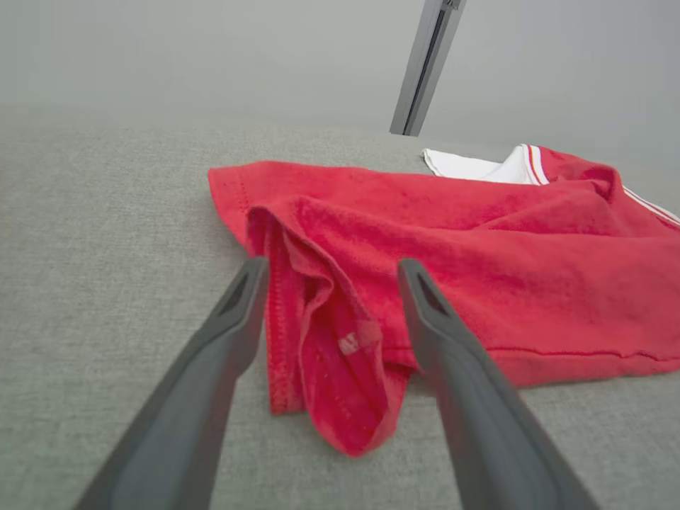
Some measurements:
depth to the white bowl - Can't see any white bowl.
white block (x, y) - No white block visible.
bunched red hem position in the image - (332, 354)
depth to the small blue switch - No small blue switch in view.
